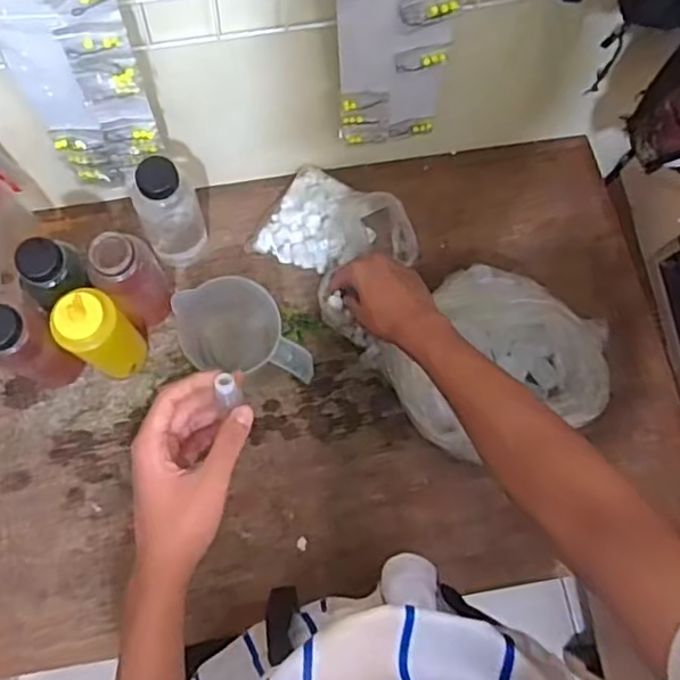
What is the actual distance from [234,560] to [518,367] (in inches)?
14.46

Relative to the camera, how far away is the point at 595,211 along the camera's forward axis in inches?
32.89

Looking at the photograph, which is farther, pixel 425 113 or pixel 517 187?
pixel 517 187

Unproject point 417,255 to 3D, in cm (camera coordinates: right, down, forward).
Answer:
(8.8, -10.2, 78.9)

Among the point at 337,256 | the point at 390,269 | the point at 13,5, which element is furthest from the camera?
the point at 337,256

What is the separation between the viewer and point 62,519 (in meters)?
0.71

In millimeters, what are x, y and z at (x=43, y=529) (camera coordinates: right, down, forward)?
(-313, 195, 711)

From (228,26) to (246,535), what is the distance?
50.5cm

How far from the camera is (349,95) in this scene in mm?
638

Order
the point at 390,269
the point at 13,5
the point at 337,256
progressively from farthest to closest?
the point at 337,256 > the point at 390,269 > the point at 13,5

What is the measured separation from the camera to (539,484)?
0.50 m

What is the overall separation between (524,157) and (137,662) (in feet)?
2.26

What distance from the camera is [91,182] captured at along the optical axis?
26.95 inches

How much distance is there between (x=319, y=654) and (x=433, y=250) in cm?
50.3

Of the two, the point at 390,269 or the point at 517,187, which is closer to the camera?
the point at 390,269

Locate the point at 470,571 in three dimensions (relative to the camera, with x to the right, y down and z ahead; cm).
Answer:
(13.0, 23.1, 73.6)

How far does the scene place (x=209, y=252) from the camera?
2.541ft

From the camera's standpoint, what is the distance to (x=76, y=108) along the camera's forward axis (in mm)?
548

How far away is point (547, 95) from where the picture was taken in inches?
29.47

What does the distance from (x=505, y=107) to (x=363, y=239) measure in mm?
221

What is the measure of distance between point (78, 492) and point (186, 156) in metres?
0.38

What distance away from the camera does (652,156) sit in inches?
24.37

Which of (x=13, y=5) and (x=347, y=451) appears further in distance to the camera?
(x=347, y=451)
